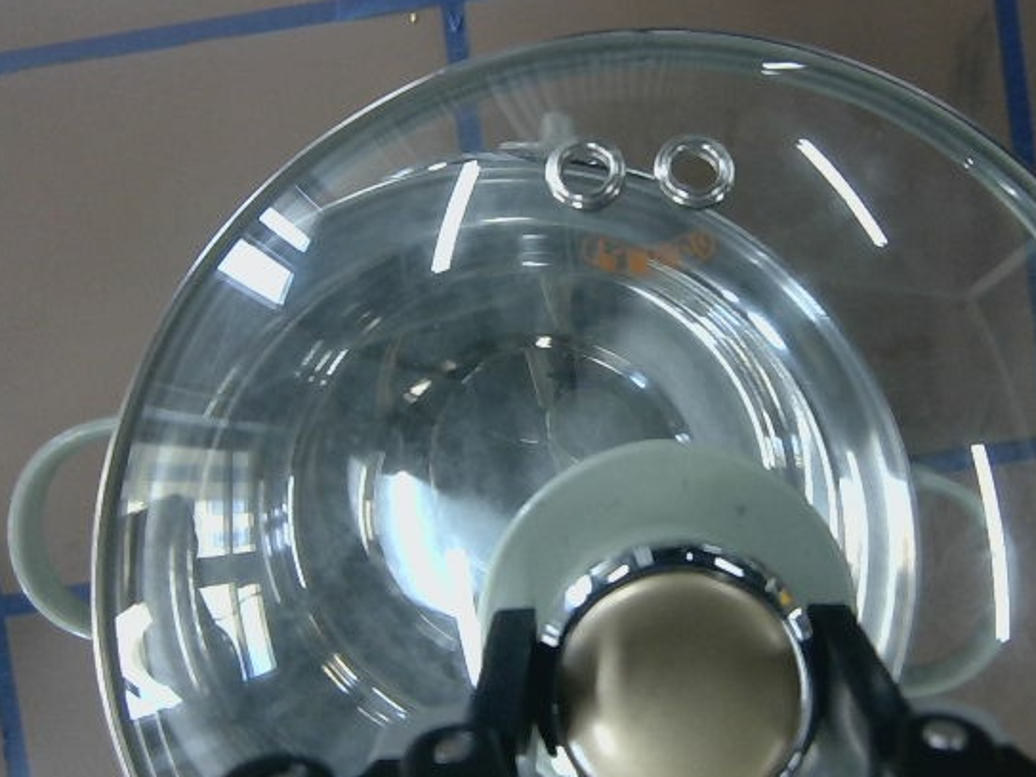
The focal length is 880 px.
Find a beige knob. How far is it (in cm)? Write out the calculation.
Position in the image: (682, 680)
Edge pixels: (559, 680), (800, 680)
Apparent span = 800 − 559 = 241 px
Real span ≈ 3.7 cm
Distance = focal length × real span / apparent span = 880 × 3.7 / 241 = 13.5 cm
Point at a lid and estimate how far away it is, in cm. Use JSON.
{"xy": [737, 247], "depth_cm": 25.1}
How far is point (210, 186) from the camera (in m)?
0.379
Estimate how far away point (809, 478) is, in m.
0.277
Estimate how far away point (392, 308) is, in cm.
24.1
